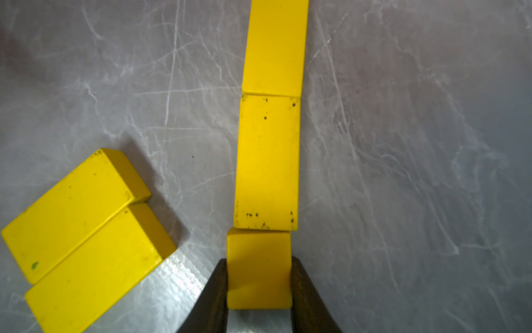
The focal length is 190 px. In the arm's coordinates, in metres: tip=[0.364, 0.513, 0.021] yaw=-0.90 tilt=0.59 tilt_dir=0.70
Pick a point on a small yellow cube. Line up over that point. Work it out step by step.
Small yellow cube: pixel (259, 259)
Where the gripper would land: (261, 269)
Offset right in the image ≈ -0.001 m
Offset up in the image ≈ 0.007 m
Image right, in the arm's axes = (cos(yaw), sin(yaw)) = (cos(-0.90), sin(-0.90)) = (0.622, -0.783)
Image up, in the arm's axes = (-sin(yaw), cos(yaw)) = (0.783, 0.622)
Move = offset right * image right + offset up * image up = -0.001 * (0.622, -0.783) + 0.007 * (0.783, 0.622) = (0.005, 0.005) m
Target = tip + move = (0.364, 0.513) + (0.005, 0.005) = (0.369, 0.518) m
Length of the move = sqrt(0.005^2 + 0.005^2) = 0.007 m
Lined up to begin with (within 0.02 m)? 0.007 < 0.02, so yes
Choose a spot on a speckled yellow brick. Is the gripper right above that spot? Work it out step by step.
Speckled yellow brick: pixel (267, 161)
Where the gripper would land: (261, 269)
Offset right in the image ≈ 0.003 m
Offset up in the image ≈ 0.050 m
Image right, in the arm's axes = (cos(yaw), sin(yaw)) = (cos(-0.90), sin(-0.90)) = (0.622, -0.783)
Image up, in the arm's axes = (-sin(yaw), cos(yaw)) = (0.783, 0.622)
Move = offset right * image right + offset up * image up = 0.003 * (0.622, -0.783) + 0.050 * (0.783, 0.622) = (0.041, 0.029) m
Target = tip + move = (0.364, 0.513) + (0.041, 0.029) = (0.405, 0.542) m
Length of the move = sqrt(0.041^2 + 0.029^2) = 0.050 m
Lined up (within 0.02 m)? 0.050 >= 0.02, so no
